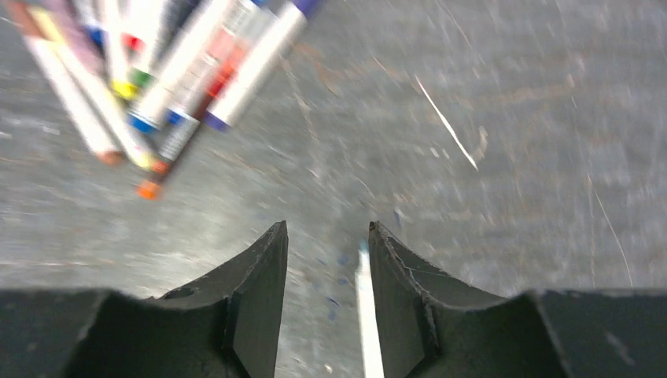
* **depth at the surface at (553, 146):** 0.220 meters
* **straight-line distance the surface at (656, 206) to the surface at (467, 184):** 0.122 meters
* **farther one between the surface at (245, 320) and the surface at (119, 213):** the surface at (119, 213)
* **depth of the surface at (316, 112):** 0.221 meters
